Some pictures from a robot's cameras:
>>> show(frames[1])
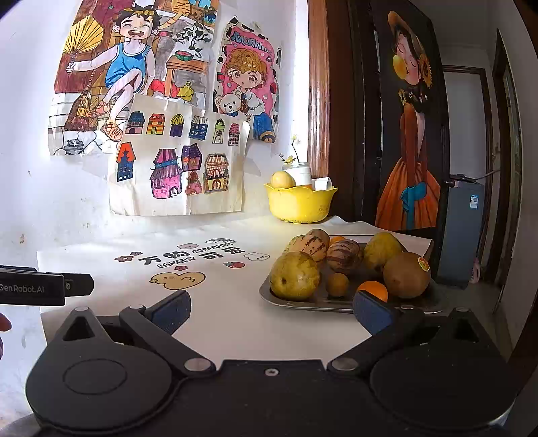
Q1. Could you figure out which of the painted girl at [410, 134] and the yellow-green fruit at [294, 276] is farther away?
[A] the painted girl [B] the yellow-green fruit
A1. A

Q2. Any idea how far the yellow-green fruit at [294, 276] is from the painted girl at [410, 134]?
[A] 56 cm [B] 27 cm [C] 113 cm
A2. C

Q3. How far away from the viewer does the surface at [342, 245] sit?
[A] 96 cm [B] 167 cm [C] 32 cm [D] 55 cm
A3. C

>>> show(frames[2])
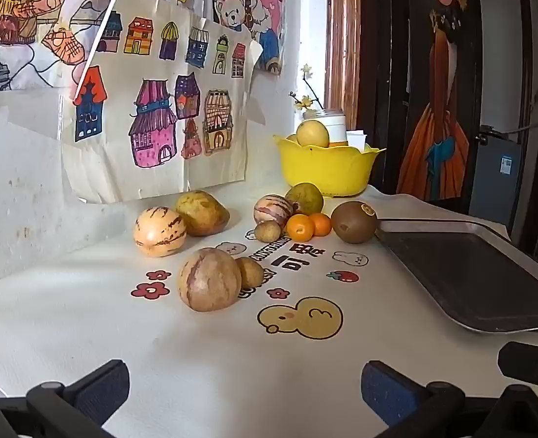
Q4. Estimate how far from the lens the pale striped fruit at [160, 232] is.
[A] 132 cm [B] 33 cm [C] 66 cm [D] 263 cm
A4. B

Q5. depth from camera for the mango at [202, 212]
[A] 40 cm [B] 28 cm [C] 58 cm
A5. A

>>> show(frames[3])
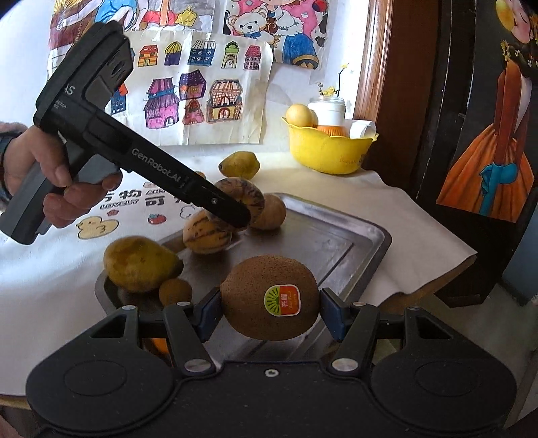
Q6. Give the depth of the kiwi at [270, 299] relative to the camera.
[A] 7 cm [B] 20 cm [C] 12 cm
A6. C

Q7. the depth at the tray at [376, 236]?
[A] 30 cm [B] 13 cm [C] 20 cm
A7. A

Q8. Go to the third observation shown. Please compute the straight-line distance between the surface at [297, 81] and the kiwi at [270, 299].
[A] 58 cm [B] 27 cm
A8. A

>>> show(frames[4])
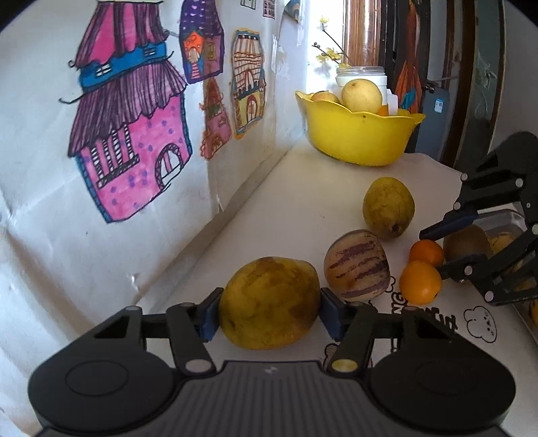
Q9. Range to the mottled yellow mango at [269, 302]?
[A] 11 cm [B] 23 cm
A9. A

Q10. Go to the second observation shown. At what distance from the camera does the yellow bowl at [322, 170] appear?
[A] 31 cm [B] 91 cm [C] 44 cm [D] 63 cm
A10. D

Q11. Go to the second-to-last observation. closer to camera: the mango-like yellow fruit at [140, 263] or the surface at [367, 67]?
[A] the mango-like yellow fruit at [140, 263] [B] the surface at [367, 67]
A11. A

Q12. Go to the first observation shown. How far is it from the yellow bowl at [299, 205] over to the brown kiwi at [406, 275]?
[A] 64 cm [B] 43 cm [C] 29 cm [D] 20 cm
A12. B

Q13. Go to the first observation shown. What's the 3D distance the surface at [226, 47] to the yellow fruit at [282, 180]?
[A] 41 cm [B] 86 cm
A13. A

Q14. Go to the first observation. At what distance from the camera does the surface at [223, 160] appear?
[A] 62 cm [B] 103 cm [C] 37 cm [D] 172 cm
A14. A

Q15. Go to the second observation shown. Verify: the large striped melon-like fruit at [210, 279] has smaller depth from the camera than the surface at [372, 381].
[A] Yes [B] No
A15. B

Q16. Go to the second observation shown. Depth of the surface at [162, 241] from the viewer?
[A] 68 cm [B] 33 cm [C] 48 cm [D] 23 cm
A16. B

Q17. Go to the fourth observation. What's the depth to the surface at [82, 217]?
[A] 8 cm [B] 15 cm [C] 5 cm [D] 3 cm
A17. A

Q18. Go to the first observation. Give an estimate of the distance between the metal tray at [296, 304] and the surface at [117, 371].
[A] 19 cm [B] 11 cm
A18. A

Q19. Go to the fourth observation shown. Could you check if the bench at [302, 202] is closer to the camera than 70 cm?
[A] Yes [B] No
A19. A

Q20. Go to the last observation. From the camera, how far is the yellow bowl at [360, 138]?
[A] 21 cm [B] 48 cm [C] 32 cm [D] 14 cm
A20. C

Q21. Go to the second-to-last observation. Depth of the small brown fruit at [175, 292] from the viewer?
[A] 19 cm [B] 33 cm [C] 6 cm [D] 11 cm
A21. A

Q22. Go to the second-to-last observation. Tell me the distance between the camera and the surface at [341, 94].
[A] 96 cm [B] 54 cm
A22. B

